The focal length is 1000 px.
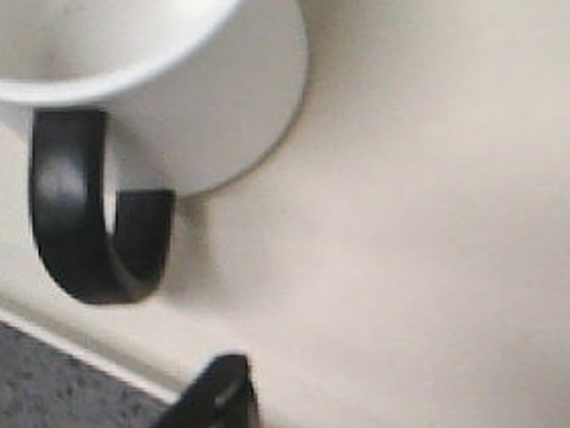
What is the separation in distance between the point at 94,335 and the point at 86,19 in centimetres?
9.7

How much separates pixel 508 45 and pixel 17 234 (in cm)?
15.5

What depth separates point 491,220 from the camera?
0.927 ft

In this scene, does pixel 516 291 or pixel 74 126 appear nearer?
pixel 74 126

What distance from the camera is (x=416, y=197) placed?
288 mm

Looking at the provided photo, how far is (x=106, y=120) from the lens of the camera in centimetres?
22.8

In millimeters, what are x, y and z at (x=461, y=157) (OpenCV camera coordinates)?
(52, -17, 289)

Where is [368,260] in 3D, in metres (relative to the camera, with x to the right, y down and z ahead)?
(0.024, 0.013, 0.284)

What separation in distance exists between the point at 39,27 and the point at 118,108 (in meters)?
0.080

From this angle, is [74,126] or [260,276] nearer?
[74,126]

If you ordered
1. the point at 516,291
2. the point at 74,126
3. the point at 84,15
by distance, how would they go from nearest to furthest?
the point at 74,126 < the point at 516,291 < the point at 84,15

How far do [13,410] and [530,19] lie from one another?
18.6 centimetres

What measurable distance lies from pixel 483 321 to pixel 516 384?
0.062ft

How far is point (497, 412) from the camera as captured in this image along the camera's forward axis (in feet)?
0.876

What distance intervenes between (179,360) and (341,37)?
10.7 centimetres

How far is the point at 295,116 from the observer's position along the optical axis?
30.0cm

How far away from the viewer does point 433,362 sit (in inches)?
10.76

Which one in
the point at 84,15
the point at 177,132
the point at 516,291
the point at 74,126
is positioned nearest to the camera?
the point at 74,126

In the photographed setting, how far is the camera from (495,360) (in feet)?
0.889

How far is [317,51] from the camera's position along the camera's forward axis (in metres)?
0.306

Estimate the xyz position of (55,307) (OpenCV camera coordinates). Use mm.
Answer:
(-63, 25, 292)

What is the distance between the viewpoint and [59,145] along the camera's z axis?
222 millimetres

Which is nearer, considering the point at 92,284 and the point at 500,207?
the point at 92,284
